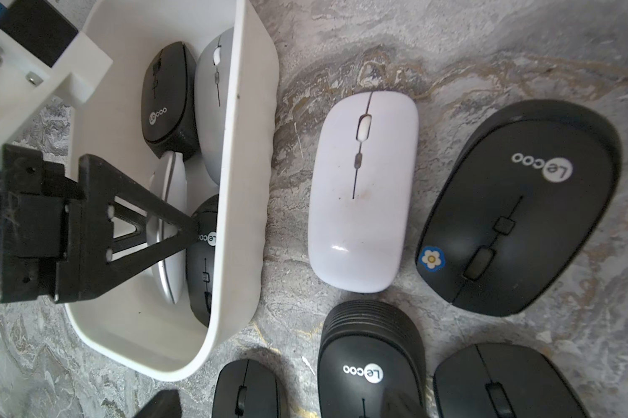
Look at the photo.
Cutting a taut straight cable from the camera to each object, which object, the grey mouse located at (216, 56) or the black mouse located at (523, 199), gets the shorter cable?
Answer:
the black mouse
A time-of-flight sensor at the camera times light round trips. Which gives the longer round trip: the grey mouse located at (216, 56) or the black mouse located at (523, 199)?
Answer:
the grey mouse
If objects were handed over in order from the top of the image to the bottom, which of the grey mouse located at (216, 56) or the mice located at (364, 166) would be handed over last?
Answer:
the mice
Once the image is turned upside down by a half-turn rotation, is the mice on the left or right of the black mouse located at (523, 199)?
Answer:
right
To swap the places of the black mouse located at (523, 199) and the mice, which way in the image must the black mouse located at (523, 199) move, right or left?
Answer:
left
